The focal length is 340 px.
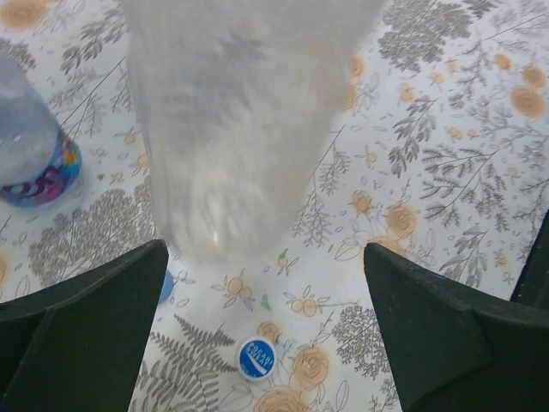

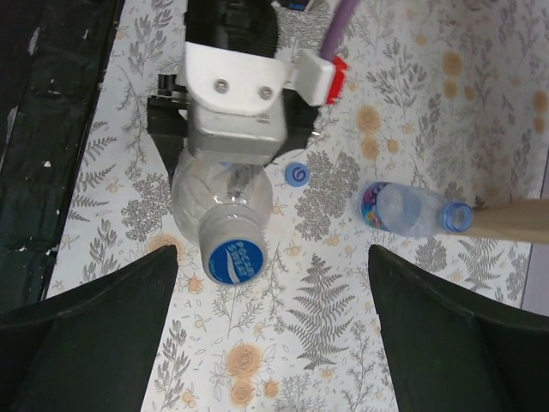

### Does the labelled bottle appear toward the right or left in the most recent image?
right

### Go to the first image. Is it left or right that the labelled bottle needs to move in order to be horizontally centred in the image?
right

